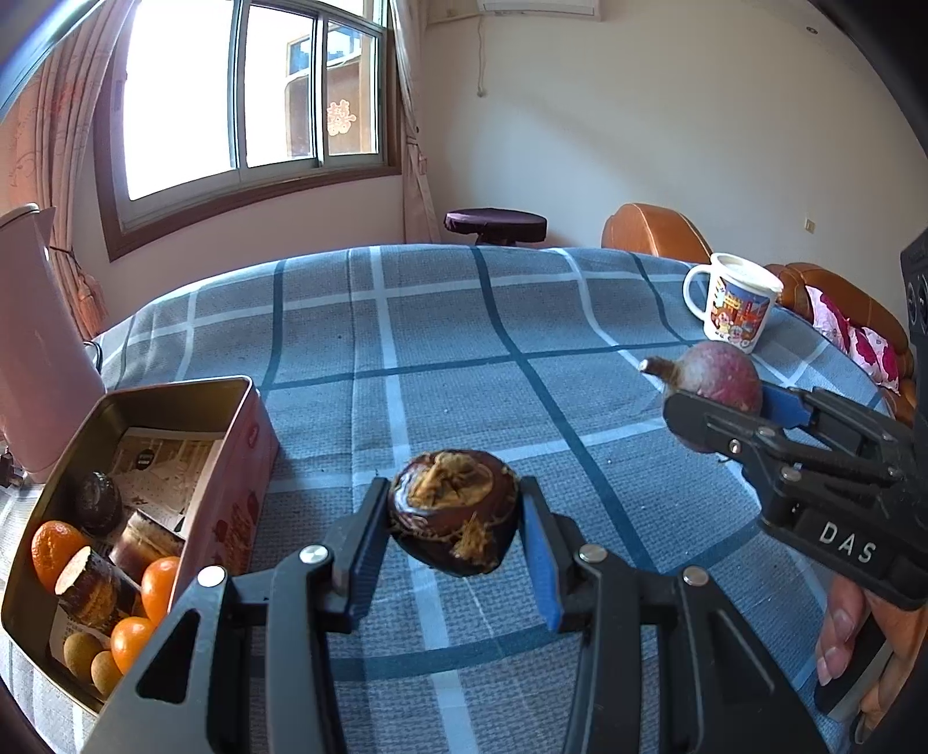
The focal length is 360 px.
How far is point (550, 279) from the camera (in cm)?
35.0
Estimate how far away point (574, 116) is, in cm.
166.8
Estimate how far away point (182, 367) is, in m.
0.274
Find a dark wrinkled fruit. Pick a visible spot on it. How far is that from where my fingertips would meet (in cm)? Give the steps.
Where the fingertips would meet: pixel (453, 489), depth: about 13.1 cm
Dark wrinkled fruit: pixel (452, 503), depth: about 9.8 cm
Ahead = object depth - fingertip depth = 9.8 - 13.1 = -3.3 cm
Right of the fingertips: about 0.0 cm
Down from the fingertips: about -0.4 cm
Distance = sqrt(ahead^2 + right^2 + down^2) = sqrt((-3.3)^2 + 0.0^2 + (-0.4)^2) = 3.3 cm
